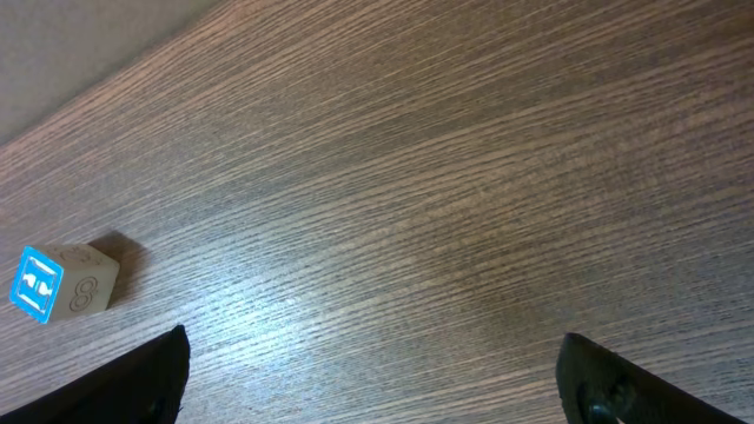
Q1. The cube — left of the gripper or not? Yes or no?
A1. Yes

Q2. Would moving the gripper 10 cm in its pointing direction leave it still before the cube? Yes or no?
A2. No

